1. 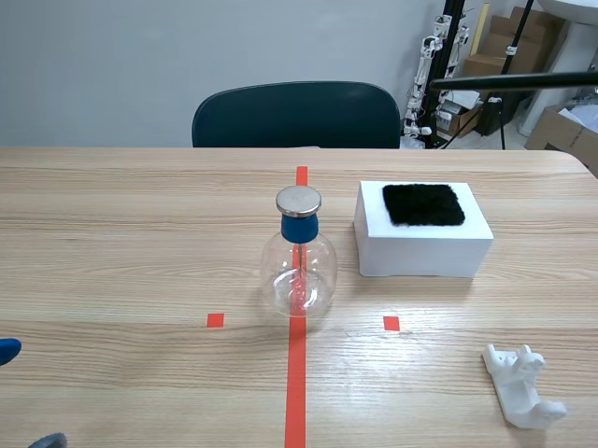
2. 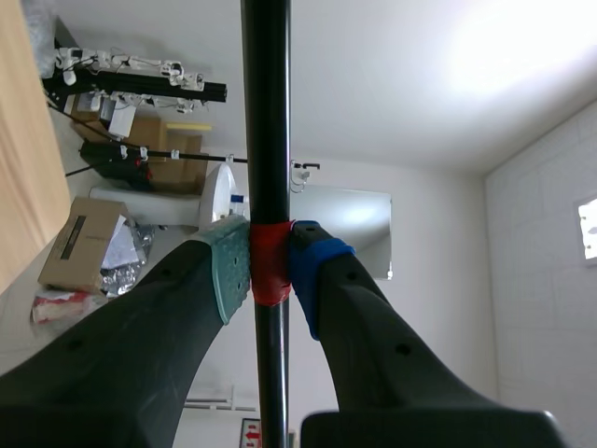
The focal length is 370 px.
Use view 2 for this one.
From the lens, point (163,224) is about 7.2 feet away.
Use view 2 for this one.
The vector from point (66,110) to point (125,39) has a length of 1.6 feet.
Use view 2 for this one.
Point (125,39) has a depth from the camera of 5.2 feet.
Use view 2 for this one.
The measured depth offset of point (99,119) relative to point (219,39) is 1.0 feet.
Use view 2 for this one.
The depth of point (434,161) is 8.2 feet.
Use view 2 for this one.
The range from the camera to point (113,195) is 6.8 feet.
